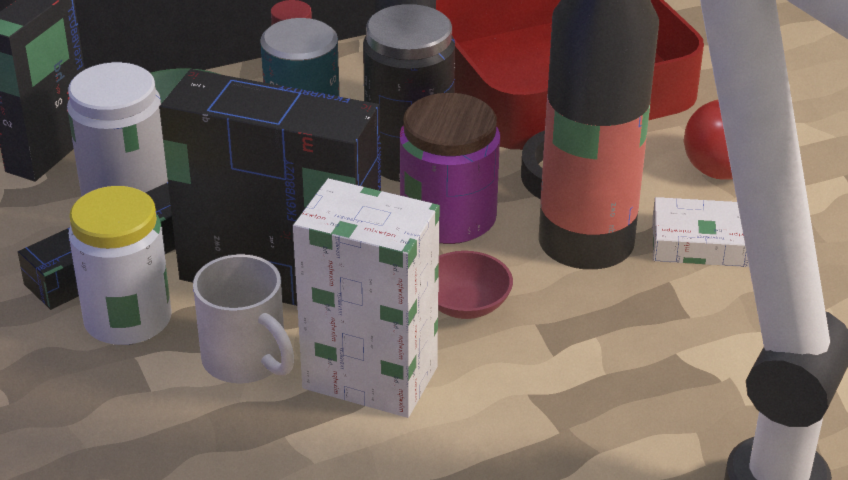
The point at (297, 37) and the jar at (119, 265) are 1 foot apart.
Between the point at (119, 314) and the point at (667, 111), the one that lies farther from the camera is the point at (667, 111).
The camera sees the point at (40, 169) at a depth of 5 feet.
Between the point at (281, 76) and the box at (367, 295), the one that comes first in depth is the box at (367, 295).
The actual distance between the point at (667, 111) and the point at (40, 169) is close to 2 feet.
